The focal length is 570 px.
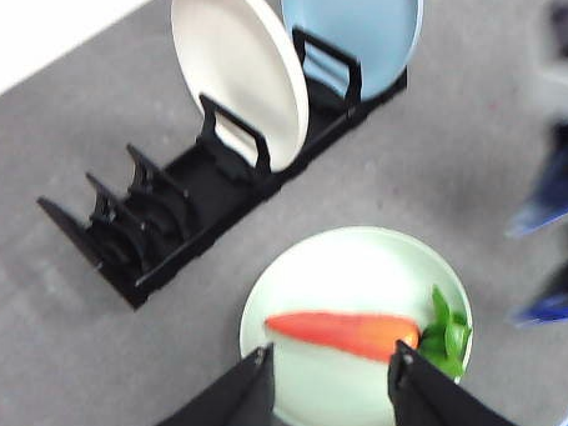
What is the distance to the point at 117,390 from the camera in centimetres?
51.9

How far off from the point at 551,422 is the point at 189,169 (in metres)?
0.45

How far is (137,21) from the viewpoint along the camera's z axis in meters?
0.87

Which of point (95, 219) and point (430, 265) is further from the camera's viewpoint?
point (95, 219)

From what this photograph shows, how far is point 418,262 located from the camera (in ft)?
1.68

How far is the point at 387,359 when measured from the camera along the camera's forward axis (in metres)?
0.47

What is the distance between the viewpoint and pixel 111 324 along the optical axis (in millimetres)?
563

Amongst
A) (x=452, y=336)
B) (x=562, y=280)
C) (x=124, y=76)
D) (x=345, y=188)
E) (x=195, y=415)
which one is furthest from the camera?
(x=124, y=76)

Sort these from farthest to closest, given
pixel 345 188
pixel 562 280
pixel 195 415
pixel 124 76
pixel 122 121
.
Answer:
pixel 124 76, pixel 122 121, pixel 345 188, pixel 562 280, pixel 195 415

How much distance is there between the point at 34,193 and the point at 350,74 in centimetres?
38.8

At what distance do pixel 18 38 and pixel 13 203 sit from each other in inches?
9.80

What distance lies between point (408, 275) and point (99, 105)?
1.552ft

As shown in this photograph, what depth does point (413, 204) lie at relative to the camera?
22.72 inches

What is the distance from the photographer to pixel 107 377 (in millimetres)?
529

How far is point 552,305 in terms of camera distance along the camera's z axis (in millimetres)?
345

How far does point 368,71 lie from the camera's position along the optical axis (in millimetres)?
637

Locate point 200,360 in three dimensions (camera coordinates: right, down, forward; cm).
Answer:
(-7.6, 13.5, 52.1)

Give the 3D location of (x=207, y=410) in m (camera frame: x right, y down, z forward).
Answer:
(-0.013, 0.033, 0.096)

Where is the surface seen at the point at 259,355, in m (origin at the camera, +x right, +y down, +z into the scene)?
(-0.005, 0.031, 0.121)

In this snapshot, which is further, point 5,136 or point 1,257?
point 5,136

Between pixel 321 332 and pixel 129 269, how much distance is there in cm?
20.3

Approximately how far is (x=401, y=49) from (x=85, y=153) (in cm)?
39.2

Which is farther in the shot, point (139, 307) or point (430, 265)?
point (139, 307)
